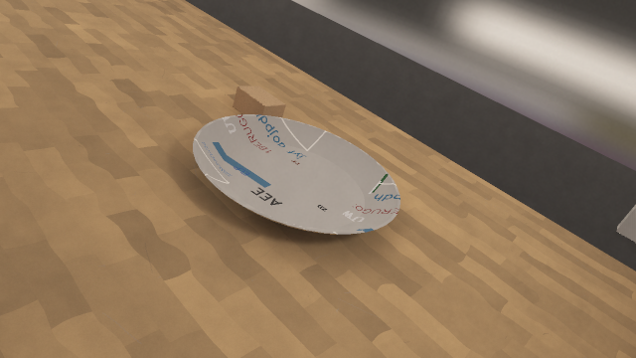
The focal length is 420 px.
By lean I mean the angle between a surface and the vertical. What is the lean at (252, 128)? approx. 56 degrees
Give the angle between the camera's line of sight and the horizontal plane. approx. 28 degrees
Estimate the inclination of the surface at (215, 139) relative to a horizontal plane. approx. 34 degrees
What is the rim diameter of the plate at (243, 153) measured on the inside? approx. 23.3 cm
